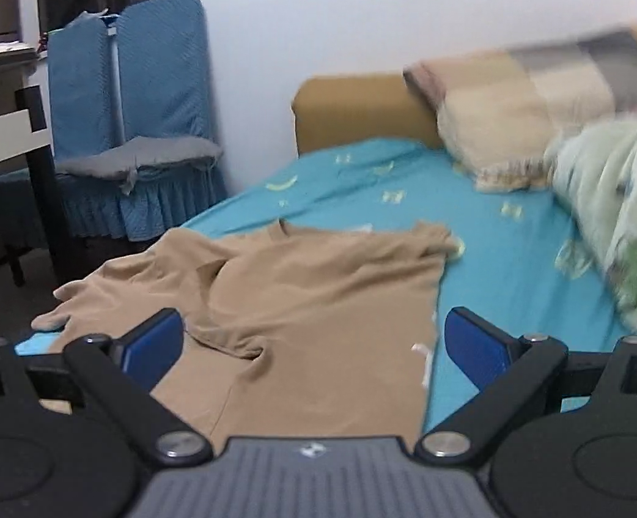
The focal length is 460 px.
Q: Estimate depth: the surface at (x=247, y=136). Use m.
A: 1.385 m.
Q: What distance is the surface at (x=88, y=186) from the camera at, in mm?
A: 1096 mm.
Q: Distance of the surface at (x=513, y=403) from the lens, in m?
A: 0.069 m.
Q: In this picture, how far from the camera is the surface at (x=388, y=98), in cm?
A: 104.9 cm.
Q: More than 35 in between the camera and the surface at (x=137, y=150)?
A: Yes.
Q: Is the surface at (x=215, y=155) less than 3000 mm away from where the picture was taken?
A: Yes.
